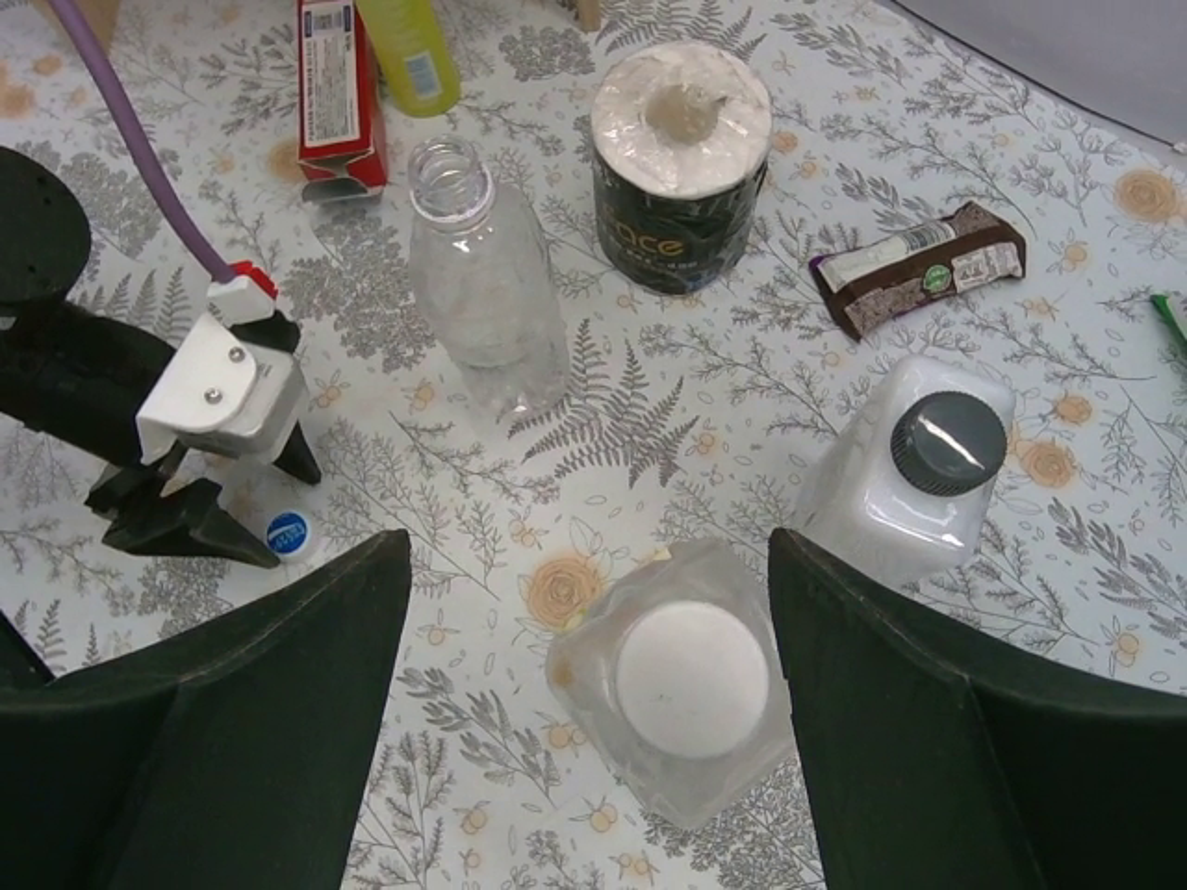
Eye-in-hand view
> To move the red box at (x=344, y=139) toward the middle of the image, do I slide it right or left?
right
> Would moving the wide white bottle cap at (x=690, y=675) leftward in the camera view bring it horizontally closer to the yellow squeeze bottle at (x=405, y=36)?
yes
> A curtain drawn across the picture starting from the right side would cover which first, the yellow squeeze bottle at (x=405, y=36) or the wide white bottle cap at (x=690, y=675)?
the wide white bottle cap
> Someone directly in front of the camera, looking back at it, wants to face the red box at (x=344, y=139). Should they turn left or right?
right
> First claim: the wide white bottle cap at (x=690, y=675) is nearer the camera than the yellow squeeze bottle at (x=405, y=36). Second claim: the yellow squeeze bottle at (x=405, y=36) is nearer the camera than the wide white bottle cap at (x=690, y=675). Which is false, the second claim or the first claim?
the second claim
